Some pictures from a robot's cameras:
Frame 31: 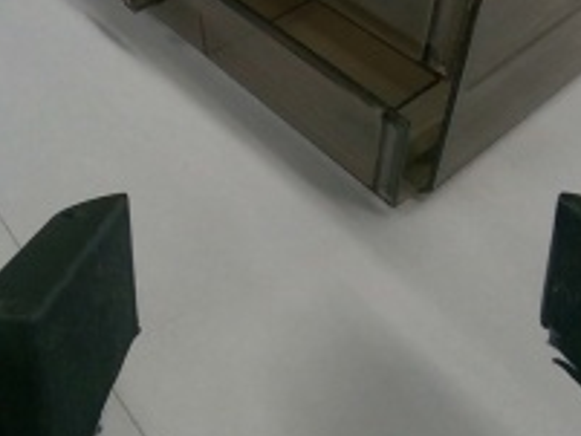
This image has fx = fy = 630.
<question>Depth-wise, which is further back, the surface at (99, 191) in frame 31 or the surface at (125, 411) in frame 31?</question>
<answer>The surface at (99, 191) in frame 31</answer>
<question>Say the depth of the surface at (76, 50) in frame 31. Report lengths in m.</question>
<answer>0.202m</answer>
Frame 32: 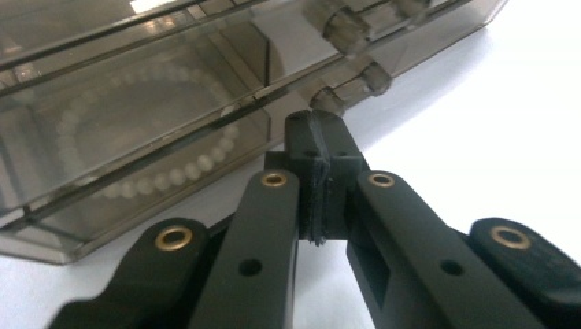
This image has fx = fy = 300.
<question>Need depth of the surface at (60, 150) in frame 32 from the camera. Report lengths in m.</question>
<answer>0.064m</answer>
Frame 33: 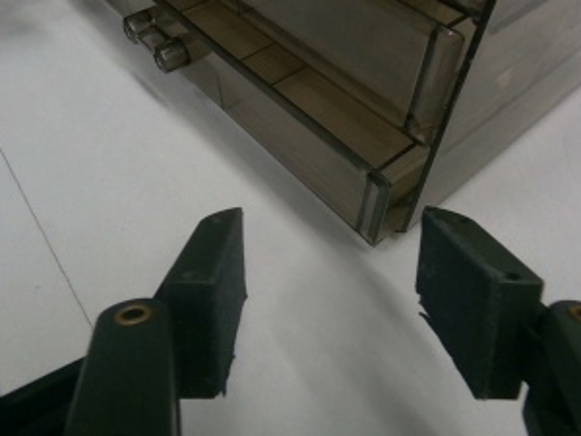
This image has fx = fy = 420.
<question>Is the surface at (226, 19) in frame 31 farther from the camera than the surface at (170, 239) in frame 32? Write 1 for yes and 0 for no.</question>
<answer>1</answer>
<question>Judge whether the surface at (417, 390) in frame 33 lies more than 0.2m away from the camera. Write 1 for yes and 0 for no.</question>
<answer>0</answer>
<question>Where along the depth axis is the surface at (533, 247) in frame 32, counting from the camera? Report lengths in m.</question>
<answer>0.059m</answer>
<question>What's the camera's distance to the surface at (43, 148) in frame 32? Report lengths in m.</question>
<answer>0.061m</answer>
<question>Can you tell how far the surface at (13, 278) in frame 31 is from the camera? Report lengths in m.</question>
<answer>0.070m</answer>
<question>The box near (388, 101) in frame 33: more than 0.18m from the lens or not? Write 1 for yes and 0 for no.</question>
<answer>0</answer>
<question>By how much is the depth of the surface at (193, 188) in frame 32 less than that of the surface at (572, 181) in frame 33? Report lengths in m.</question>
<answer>0.034m</answer>
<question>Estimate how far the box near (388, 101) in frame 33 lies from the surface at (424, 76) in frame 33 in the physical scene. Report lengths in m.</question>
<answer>0.015m</answer>
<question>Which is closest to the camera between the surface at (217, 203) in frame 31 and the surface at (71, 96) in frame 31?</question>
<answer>The surface at (217, 203) in frame 31</answer>
